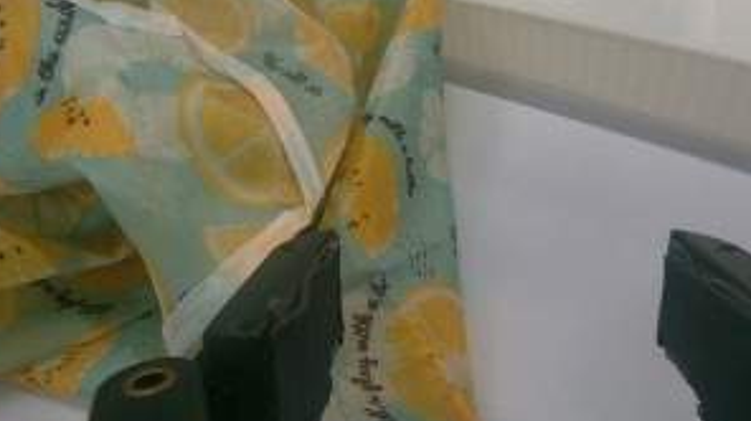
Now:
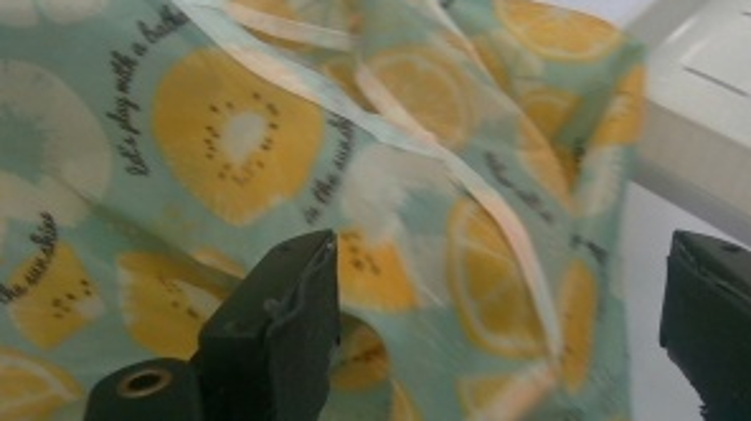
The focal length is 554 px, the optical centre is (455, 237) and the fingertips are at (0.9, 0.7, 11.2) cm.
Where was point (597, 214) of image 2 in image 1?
[390, 92]
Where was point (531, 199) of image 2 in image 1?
[299, 77]
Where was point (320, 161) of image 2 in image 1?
[42, 42]
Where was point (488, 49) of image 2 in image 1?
out of view
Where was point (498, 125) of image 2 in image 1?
[277, 25]
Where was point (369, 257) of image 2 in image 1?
[82, 112]
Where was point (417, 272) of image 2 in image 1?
[140, 125]
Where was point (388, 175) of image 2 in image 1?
[109, 44]
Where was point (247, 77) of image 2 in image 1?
out of view
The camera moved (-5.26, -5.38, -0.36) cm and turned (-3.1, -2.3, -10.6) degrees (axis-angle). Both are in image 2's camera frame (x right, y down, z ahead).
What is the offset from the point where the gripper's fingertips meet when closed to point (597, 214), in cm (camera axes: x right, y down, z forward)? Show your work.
In image 1: (390, 92)
Lens distortion: small
Corrected for the turn = (390, 92) rotated by (3.1, 2.3, 10.6) degrees = (442, 52)
Disparity in y = 52 - 214 = -162 px
Pixels from centre = 52 - 237 = -185 px
Depth = (focal length * move down - pixels from centre * move ahead) / disparity = (554 * (-5.38) - (-185) * (-0.36)) / (-162) = (-2980.52 - 66.6) / (-162) = -3047.12 / (-162) = 18.8 cm
Right of the camera = (x - centre x) * depth / focal length = (597 - 455) * 18.8 / 554 = 4.8 cm
Down from the camera = (y - centre y) * depth / focal length = (214 - 237) * 18.8 / 554 = -0.8 cm
From the fingertips = (right, down, depth) - fingertips = (4.8, -0.8, 18.8) - (0.9, 0.7, 11.2) = (3.9, -1.5, 7.6) cm
Would the fingertips close on that exact spot? no
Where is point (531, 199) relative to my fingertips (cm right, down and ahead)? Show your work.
In image 1: (299, 77)
Lens distortion: small
Corrected for the turn = (299, 77) rotated by (3.1, 2.3, 10.6) degrees = (355, 21)
Disparity in y = 21 - 199 = -178 px
Pixels from centre = 21 - 237 = -216 px
Depth = (focal length * move down - pixels from centre * move ahead) / disparity = (554 * (-5.38) - (-216) * (-0.36)) / (-178) = (-2980.52 - 77.76) / (-178) = -3058.28 / (-178) = 17.2 cm
Right of the camera = (x - centre x) * depth / focal length = (531 - 455) * 17.2 / 554 = 2.4 cm
Down from the camera = (y - centre y) * depth / focal length = (199 - 237) * 17.2 / 554 = -1.2 cm
From the fingertips = (right, down, depth) - fingertips = (2.4, -1.2, 17.2) - (0.9, 0.7, 11.2) = (1.5, -1.9, 6.0) cm
Would the fingertips close on that exact spot? no
